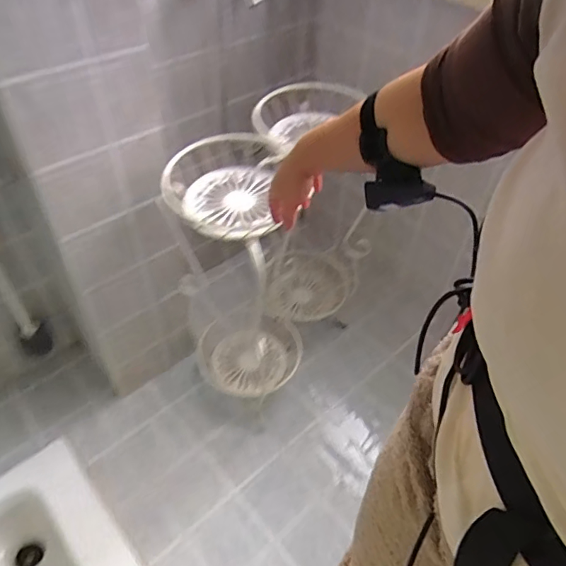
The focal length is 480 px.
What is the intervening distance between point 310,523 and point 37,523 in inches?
27.28

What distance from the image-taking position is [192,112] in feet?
4.262

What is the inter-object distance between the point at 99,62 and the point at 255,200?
358 millimetres

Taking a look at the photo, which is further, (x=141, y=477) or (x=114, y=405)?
(x=114, y=405)

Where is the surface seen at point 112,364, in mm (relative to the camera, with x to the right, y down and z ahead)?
(-455, 216, 1273)

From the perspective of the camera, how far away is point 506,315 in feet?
0.713

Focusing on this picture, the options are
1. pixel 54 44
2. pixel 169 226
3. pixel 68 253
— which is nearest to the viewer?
pixel 54 44

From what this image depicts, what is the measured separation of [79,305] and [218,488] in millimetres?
563

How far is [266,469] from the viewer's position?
1241 millimetres

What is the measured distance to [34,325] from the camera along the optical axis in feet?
4.142

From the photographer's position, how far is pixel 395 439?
54.0cm

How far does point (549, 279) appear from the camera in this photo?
0.646ft

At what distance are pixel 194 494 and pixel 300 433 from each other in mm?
319

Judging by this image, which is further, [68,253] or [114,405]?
[114,405]

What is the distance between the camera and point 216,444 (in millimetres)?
1275

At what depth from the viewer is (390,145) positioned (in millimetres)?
484

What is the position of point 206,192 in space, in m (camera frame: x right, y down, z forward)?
(-0.153, -0.182, 0.956)

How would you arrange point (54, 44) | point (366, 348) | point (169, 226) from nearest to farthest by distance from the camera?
point (54, 44) → point (169, 226) → point (366, 348)

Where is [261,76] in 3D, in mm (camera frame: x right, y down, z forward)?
(-66, -634, 1459)

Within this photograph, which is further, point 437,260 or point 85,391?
point 437,260

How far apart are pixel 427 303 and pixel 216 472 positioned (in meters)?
0.860

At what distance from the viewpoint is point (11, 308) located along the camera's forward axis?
1.192 m

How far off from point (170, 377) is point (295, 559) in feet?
1.974
